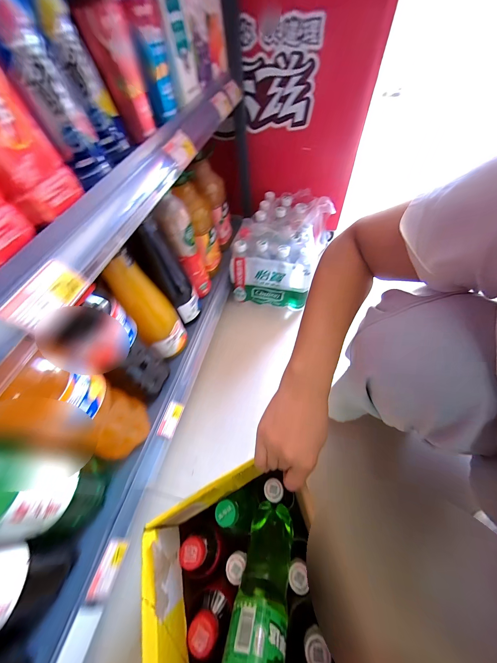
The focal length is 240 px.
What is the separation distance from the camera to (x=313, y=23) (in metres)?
0.506

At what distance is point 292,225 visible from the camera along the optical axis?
0.749 meters

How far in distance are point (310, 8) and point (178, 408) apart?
86.2cm

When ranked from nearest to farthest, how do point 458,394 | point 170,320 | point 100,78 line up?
1. point 458,394
2. point 100,78
3. point 170,320

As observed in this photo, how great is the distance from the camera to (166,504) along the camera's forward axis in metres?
0.567

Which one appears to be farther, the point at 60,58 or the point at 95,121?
the point at 95,121

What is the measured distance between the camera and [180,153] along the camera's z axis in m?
0.402

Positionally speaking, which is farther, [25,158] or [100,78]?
[100,78]

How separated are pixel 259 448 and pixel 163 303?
381 millimetres

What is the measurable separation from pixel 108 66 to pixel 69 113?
0.391ft

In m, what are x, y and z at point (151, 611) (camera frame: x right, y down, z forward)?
(-0.097, 0.279, 0.237)

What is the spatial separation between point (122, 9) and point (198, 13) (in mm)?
255

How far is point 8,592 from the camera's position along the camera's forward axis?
28.7cm

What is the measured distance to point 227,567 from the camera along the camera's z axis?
325 millimetres

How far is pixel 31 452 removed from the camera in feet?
1.020

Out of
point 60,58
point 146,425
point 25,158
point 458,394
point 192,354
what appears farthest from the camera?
point 192,354

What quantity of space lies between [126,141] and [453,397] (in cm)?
52.2

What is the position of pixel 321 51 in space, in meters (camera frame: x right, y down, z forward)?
(0.165, -0.629, 0.534)

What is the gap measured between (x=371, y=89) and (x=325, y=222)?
0.352 metres

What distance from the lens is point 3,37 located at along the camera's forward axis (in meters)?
0.209

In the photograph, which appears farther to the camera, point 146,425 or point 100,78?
point 146,425

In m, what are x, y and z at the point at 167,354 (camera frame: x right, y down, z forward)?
(-0.198, 0.055, 0.583)

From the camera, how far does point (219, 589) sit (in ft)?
1.056
